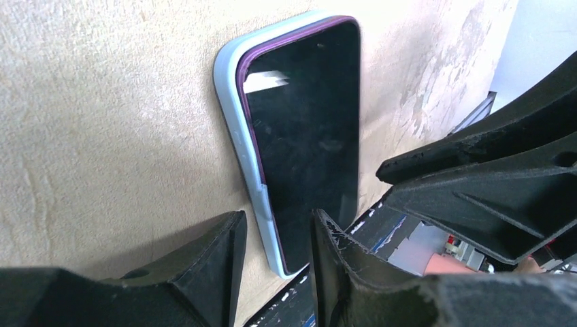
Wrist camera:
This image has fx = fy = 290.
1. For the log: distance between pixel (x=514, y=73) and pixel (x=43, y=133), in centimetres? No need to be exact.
~75 cm
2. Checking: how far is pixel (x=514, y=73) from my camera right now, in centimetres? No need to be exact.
~59 cm
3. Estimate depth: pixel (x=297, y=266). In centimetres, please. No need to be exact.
~19 cm
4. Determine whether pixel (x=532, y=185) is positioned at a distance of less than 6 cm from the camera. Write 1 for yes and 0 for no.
0
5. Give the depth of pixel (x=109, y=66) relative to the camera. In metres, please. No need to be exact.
~0.09 m
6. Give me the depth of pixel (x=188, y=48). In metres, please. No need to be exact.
~0.10 m
